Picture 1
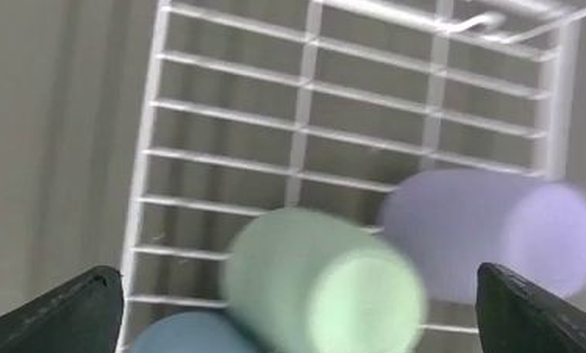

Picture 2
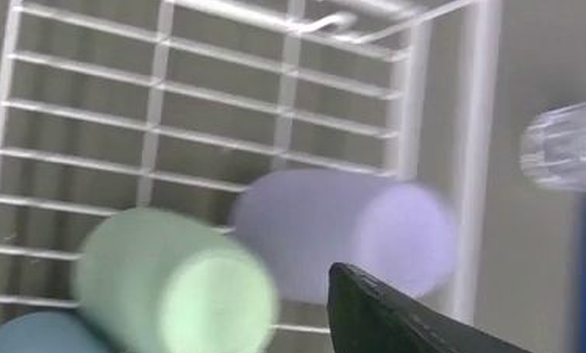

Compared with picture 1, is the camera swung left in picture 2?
No
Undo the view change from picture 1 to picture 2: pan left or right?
Left
